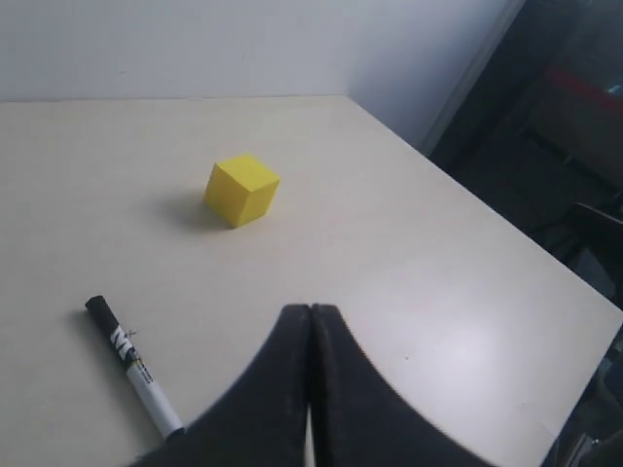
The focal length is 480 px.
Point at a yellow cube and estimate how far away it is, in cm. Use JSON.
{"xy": [241, 190], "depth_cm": 54.2}
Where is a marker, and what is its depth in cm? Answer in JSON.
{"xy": [132, 365], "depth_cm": 38.2}
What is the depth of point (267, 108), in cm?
85.8
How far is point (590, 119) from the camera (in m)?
1.528
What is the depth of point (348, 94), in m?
1.053
